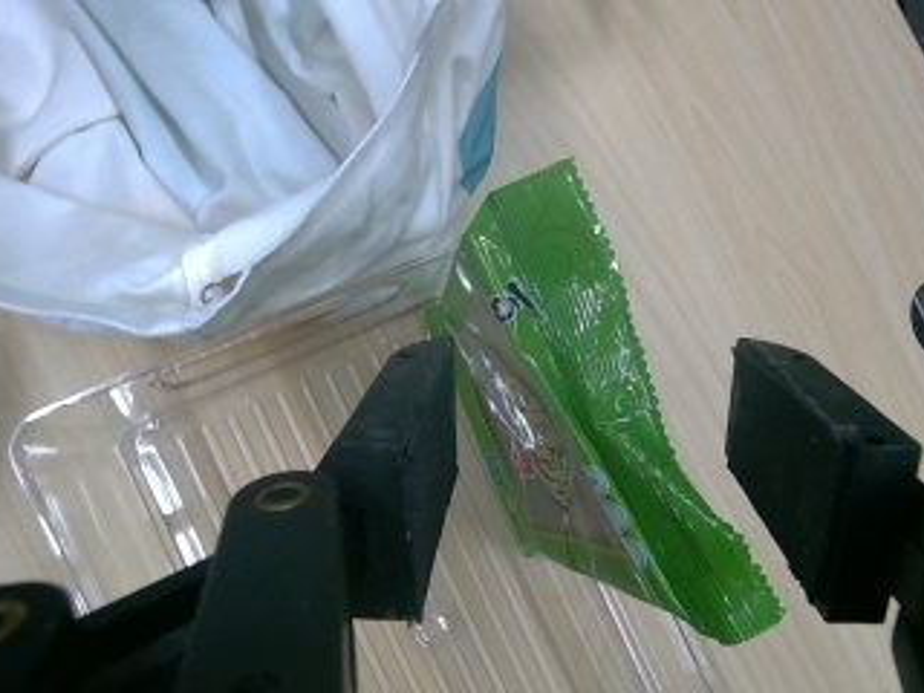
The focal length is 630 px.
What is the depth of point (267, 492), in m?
0.068
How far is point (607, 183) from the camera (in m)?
0.315
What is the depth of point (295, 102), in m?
0.270
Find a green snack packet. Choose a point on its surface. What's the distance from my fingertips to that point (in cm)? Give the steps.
Where the fingertips would meet: at (588, 382), depth ≈ 11.2 cm
Green snack packet: at (578, 420), depth ≈ 14.7 cm
Ahead = object depth - fingertip depth = 14.7 - 11.2 = 3.5 cm
Right of the fingertips ≈ 0.1 cm
Down from the fingertips ≈ 1.1 cm
Straight-line distance = sqrt(ahead^2 + right^2 + down^2) = sqrt(3.5^2 + 0.1^2 + 1.1^2) = 3.7 cm
